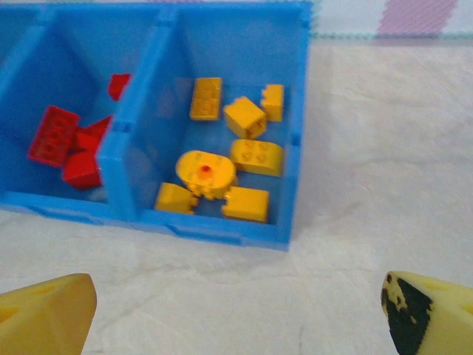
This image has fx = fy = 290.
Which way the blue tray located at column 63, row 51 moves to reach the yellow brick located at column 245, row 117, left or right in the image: right.
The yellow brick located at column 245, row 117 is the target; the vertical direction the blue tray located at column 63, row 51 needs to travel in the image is down.
